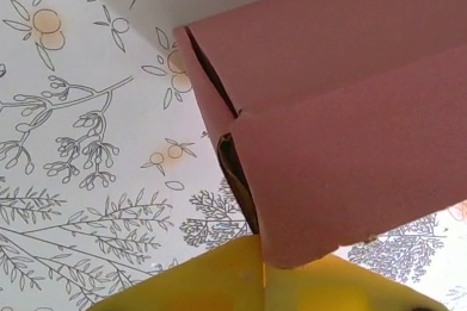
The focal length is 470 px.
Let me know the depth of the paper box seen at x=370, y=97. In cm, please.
11.1
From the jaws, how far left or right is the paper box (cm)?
right: 2.5
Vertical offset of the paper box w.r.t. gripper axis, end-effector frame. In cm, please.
up: 2.2
